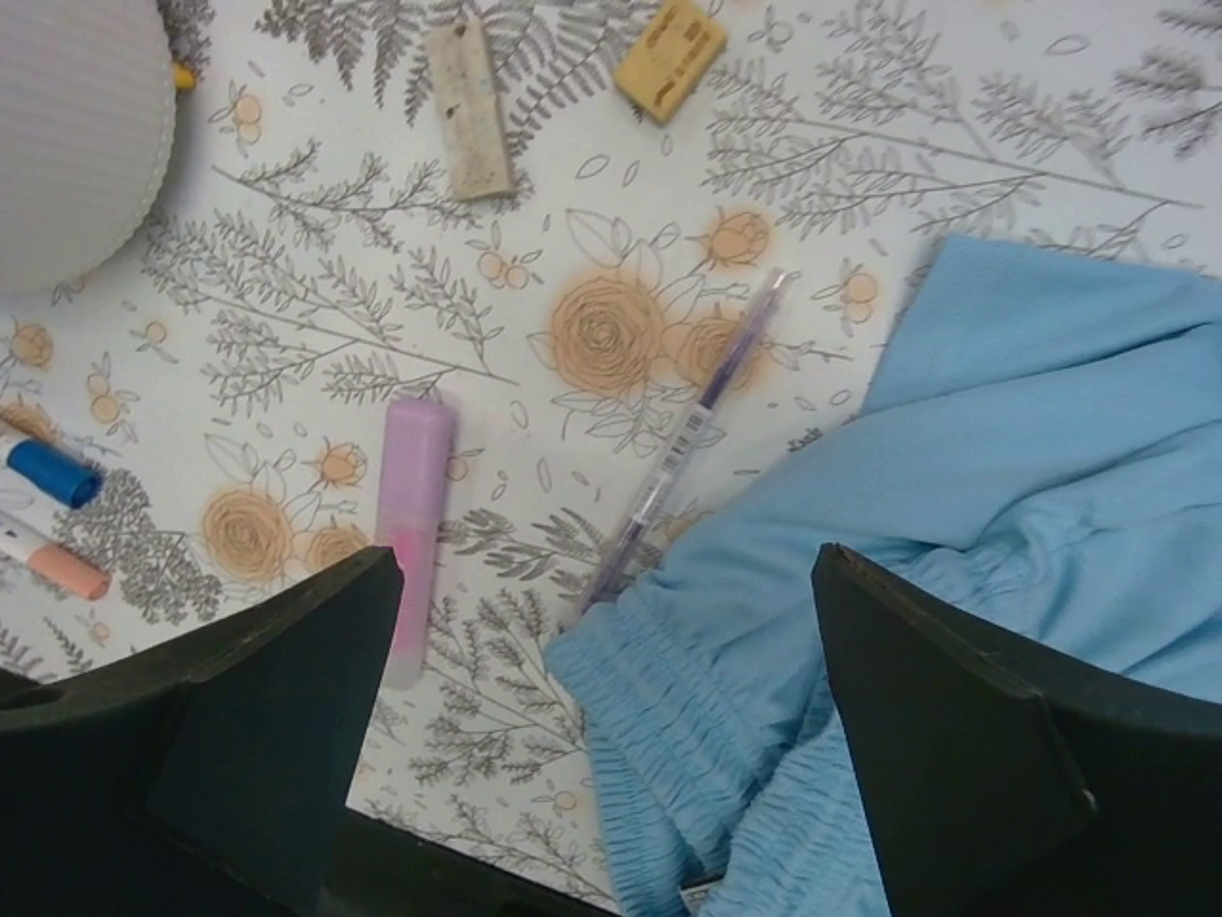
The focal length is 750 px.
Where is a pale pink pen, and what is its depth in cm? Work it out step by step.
Pixel: (413, 449)
Endpoints: (374, 539), (436, 548)
Size in pixels = sqrt((436 - 374)^2 + (548 - 539)^2) = 63 px
True size ≈ 2.3 cm
Depth = focal length * true size / size in pixels = 750 * 2.3 / 63 = 27.4 cm
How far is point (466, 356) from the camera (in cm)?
27.8
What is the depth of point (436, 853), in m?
0.332
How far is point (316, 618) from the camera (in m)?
0.108
